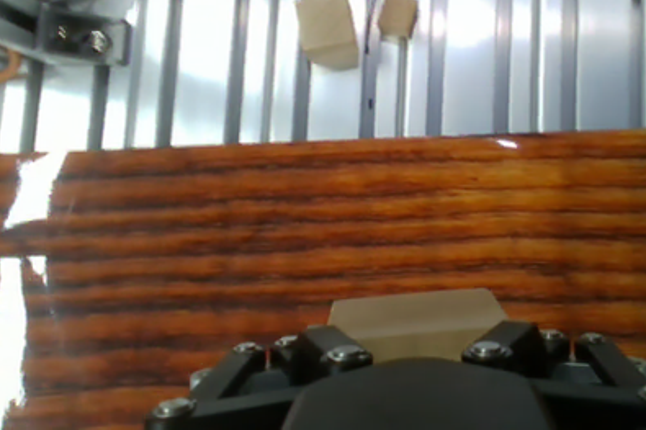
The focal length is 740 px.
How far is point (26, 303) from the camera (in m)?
0.424
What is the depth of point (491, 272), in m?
0.423
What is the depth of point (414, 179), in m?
0.431
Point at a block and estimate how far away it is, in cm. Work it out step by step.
Pixel: (329, 44)
Edge pixels: (299, 39), (354, 28)
Apparent span = sqrt((354 - 299)^2 + (39 - 28)^2) = 56 px
Physical span: about 3.2 cm
Depth = focal length * physical span / apparent span = 740 * 3.2 / 56 = 42.3 cm
